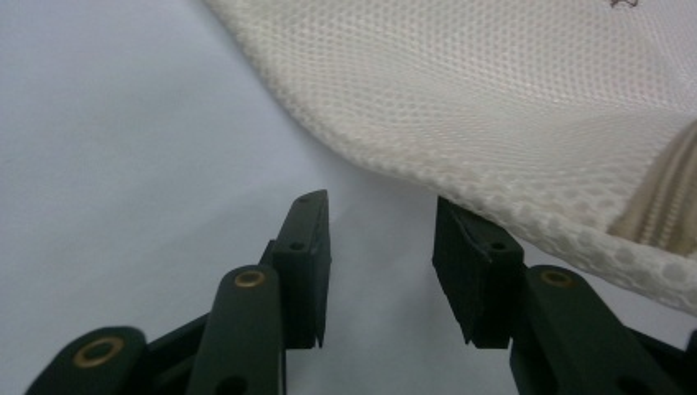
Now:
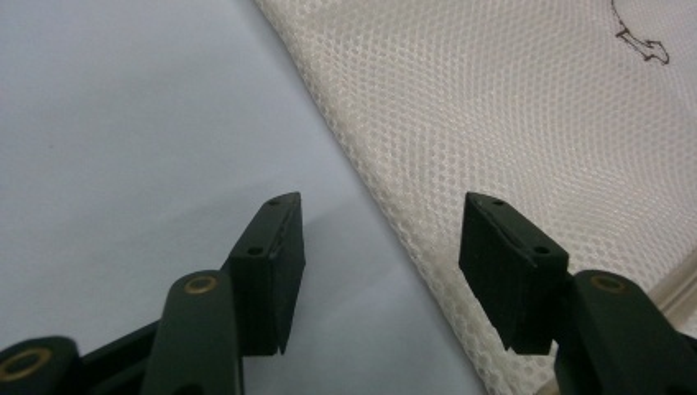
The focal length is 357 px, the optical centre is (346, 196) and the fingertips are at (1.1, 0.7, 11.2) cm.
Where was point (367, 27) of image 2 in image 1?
[311, 9]
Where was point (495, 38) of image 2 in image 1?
[445, 3]
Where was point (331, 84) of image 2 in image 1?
[280, 66]
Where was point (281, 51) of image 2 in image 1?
[231, 42]
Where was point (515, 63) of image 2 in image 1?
[470, 24]
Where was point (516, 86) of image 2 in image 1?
[475, 47]
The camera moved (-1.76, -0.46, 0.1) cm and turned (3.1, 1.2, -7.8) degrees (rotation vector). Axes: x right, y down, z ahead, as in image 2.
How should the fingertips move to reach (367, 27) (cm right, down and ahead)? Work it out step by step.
Match in image 1: (311, 9)
Lens distortion: small
With the camera's turn undone = (311, 9) rotated by (-3.1, -1.2, 7.8) degrees = (328, 29)
Disparity in x = 328 - 367 = -39 px
Pixels from centre = 328 - 346 = -18 px
Depth = (focal length * move right - pixels from centre * move ahead) / disparity = (357 * (-1.76) - (-18) * 0.1) / (-39) = (-628.32 - (-1.8)) / (-39) = -626.52 / (-39) = 16.1 cm
Right of the camera = (x - centre x) * depth / focal length = (367 - 346) * 16.1 / 357 = 0.9 cm
Down from the camera = (y - centre y) * depth / focal length = (27 - 196) * 16.1 / 357 = -7.6 cm
Offset = (right, down, depth) - fingertips = (0.9, -7.6, 16.1) - (1.1, 0.7, 11.2) = (-0.2, -8.3, 4.9) cm
Would the fingertips close on that exact spot? no
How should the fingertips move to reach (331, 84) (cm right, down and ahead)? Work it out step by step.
Match in image 1: (280, 66)
Lens distortion: small
With the camera's turn undone = (280, 66) rotated by (-3.1, -1.2, 7.8) degrees = (290, 79)
Disparity in x = 290 - 331 = -41 px
Pixels from centre = 290 - 346 = -56 px
Depth = (focal length * move right - pixels from centre * move ahead) / disparity = (357 * (-1.76) - (-56) * 0.1) / (-41) = (-628.32 - (-5.6)) / (-41) = -622.72 / (-41) = 15.2 cm
Right of the camera = (x - centre x) * depth / focal length = (331 - 346) * 15.2 / 357 = -0.6 cm
Down from the camera = (y - centre y) * depth / focal length = (84 - 196) * 15.2 / 357 = -4.8 cm
Offset = (right, down, depth) - fingertips = (-0.6, -4.8, 15.2) - (1.1, 0.7, 11.2) = (-1.7, -5.5, 4.0) cm
Would the fingertips close on that exact spot? no
